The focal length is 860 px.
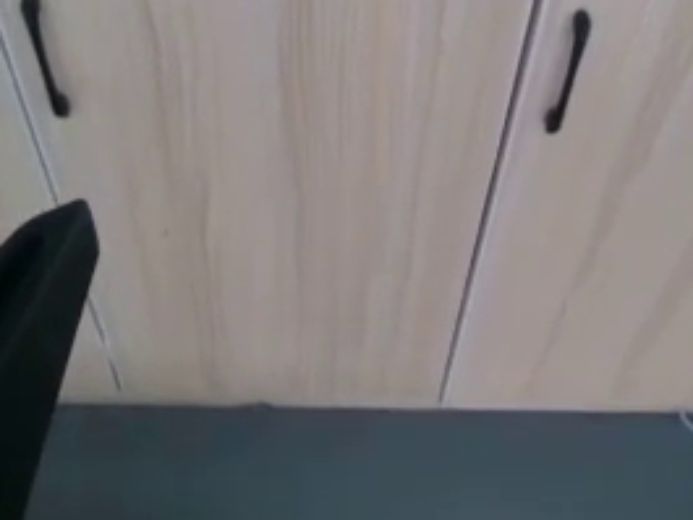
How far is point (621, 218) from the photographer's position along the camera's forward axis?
91.9 centimetres

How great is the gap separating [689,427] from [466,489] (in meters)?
0.346

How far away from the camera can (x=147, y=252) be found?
0.963m

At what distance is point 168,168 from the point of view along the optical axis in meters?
0.854

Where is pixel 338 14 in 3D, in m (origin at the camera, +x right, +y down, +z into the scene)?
(-0.007, -0.201, 0.700)

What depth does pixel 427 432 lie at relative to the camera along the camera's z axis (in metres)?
1.213

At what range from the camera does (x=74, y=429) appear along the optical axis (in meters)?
1.209

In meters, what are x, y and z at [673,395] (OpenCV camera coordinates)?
(0.487, 0.203, 1.260)

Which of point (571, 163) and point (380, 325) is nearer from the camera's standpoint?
point (571, 163)

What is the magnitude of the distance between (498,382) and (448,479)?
5.97 inches

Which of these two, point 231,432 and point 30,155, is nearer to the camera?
point 30,155

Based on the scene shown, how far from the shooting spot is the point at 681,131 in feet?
2.689

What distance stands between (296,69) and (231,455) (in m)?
0.634

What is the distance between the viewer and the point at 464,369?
1167mm

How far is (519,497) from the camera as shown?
1171mm

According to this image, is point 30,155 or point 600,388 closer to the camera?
point 30,155

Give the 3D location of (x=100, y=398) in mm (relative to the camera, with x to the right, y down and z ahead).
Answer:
(-356, 201, 1246)

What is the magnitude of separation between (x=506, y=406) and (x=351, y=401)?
22.7 centimetres

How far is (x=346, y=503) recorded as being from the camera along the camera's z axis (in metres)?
1.159

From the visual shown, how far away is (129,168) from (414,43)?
31.7 cm

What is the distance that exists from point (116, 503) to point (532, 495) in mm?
567
